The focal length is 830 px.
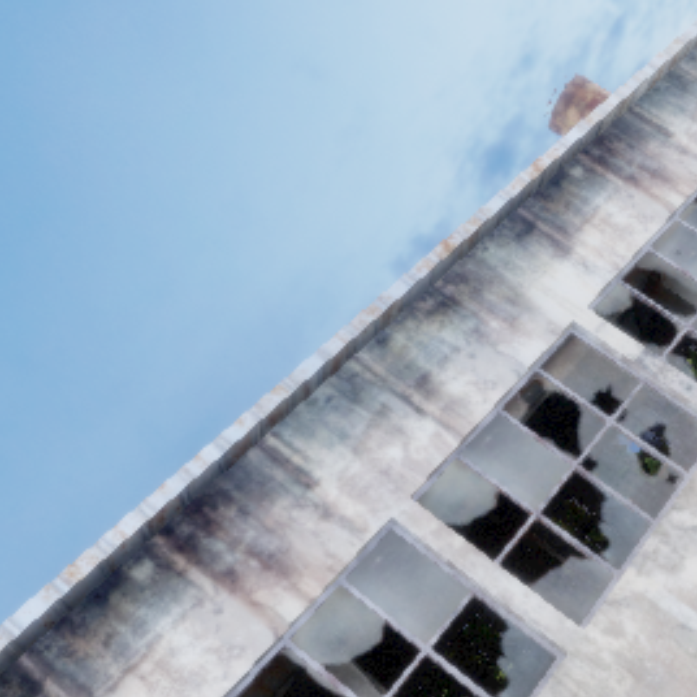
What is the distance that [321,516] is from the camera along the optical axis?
9.94 meters

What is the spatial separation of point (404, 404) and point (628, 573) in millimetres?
3578

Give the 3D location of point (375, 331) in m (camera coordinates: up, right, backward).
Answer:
(0.18, 0.44, -11.43)

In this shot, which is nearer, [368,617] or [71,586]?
[71,586]

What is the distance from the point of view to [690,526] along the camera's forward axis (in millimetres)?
9880

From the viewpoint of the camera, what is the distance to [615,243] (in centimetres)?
1271

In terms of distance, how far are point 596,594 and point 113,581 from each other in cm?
2252

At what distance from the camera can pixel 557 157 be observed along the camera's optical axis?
13.1 metres

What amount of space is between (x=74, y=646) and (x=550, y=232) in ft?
28.2

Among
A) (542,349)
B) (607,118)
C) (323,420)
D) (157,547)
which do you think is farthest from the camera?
(607,118)

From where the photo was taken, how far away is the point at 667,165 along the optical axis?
13.8 metres

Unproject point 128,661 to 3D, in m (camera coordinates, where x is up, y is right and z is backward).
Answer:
(-3.34, -2.25, -8.94)

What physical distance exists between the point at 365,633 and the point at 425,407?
14.9m

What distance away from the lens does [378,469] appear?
10320mm

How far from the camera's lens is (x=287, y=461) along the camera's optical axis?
10370 millimetres

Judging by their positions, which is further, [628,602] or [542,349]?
[542,349]

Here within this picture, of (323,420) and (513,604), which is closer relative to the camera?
(513,604)

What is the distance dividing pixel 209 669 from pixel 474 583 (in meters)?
3.09

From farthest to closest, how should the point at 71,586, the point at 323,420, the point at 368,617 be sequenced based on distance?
the point at 368,617
the point at 323,420
the point at 71,586

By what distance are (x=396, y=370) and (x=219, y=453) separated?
8.64ft

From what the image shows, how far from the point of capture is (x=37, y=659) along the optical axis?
29.4 ft

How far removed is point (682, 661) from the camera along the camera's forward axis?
8855 millimetres

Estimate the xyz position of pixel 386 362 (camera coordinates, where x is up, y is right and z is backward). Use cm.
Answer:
(-24, 57, -1127)
